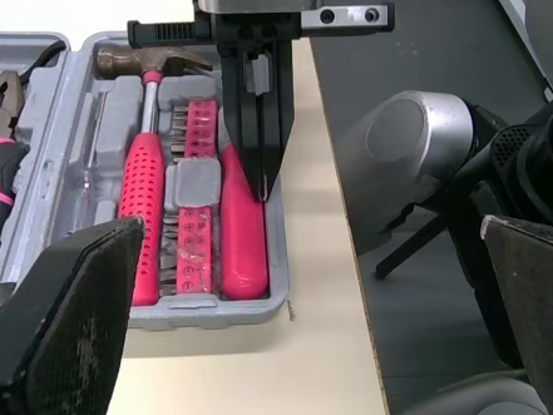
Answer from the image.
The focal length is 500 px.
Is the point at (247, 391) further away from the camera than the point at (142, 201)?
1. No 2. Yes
1. No
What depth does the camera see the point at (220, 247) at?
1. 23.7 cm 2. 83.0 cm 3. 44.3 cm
1. 23.7 cm
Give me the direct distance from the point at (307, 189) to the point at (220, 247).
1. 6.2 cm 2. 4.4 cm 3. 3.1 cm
1. 6.2 cm
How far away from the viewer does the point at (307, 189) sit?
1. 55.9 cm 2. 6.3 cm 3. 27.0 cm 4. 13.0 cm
3. 27.0 cm
